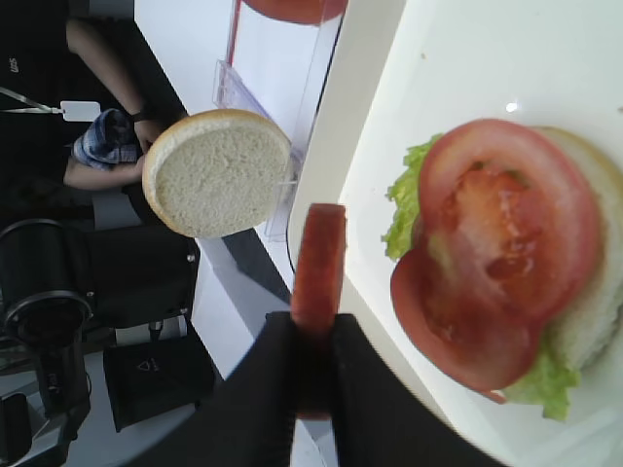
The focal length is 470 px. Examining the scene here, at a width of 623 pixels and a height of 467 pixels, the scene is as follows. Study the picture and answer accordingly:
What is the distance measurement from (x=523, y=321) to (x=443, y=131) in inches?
3.43

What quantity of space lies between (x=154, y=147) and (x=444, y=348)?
184mm

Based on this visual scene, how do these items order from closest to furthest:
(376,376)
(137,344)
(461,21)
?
(376,376)
(461,21)
(137,344)

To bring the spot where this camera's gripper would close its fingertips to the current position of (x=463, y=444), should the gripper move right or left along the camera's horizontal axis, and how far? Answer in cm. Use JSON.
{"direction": "right", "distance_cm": 2.1}

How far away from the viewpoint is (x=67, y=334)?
0.42m

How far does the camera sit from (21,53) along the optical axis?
4.314ft

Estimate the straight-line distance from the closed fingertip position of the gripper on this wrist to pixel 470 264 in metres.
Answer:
0.06

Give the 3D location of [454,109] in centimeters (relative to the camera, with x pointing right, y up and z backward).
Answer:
(5.6, 4.4, -19.0)

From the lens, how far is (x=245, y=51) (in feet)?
1.19

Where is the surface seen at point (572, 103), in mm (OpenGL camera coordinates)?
(80, 36, -149)

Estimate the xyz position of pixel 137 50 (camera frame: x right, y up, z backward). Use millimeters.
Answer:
(-528, 505, -1432)

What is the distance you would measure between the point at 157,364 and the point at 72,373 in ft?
8.14

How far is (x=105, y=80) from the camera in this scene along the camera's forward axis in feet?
4.55

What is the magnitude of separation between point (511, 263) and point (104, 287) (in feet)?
1.20

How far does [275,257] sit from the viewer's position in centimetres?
35.8

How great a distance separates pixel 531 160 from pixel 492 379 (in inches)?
2.82

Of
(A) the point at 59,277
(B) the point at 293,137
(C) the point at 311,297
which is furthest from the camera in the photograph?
(A) the point at 59,277

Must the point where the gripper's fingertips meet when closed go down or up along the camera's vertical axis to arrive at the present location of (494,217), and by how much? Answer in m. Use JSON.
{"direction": "up", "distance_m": 0.033}

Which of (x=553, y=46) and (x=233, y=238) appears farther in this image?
(x=233, y=238)

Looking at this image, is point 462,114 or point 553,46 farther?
point 462,114

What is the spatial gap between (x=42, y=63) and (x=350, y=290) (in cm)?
142.5

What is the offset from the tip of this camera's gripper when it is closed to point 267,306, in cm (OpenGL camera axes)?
(-4.4, -5.0, -32.5)

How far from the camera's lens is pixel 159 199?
0.28m

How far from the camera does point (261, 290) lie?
44.1 cm

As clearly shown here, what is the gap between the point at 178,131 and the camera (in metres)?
0.26

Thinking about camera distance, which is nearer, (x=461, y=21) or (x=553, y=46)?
(x=553, y=46)

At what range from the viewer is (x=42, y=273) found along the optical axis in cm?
38.6
